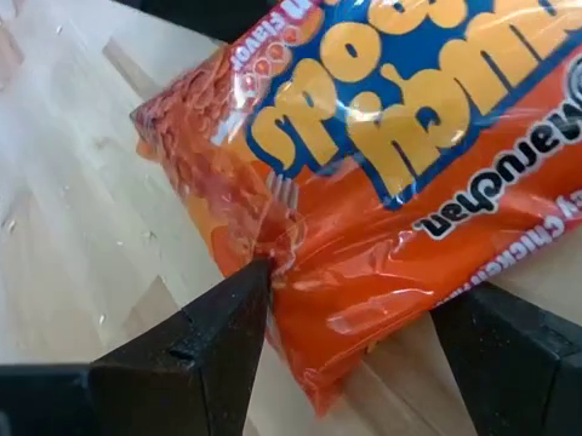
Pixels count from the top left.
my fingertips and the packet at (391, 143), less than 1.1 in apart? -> no
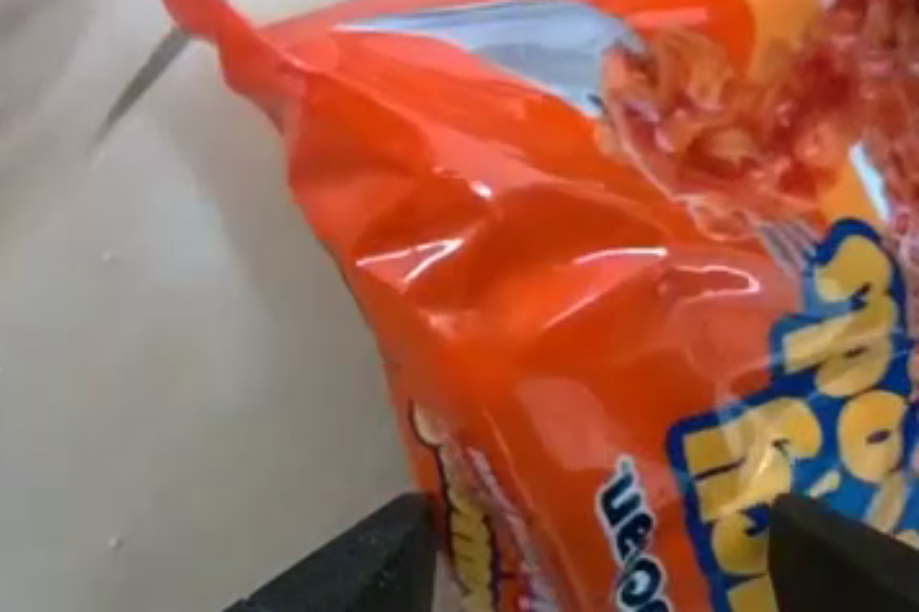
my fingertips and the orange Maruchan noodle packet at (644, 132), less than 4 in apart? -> yes
